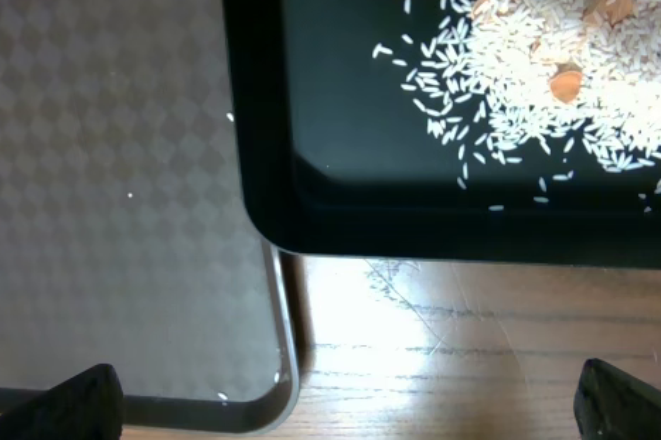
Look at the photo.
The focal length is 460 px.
axial distance tip to the black tray at column 351, row 193 ... 14 centimetres
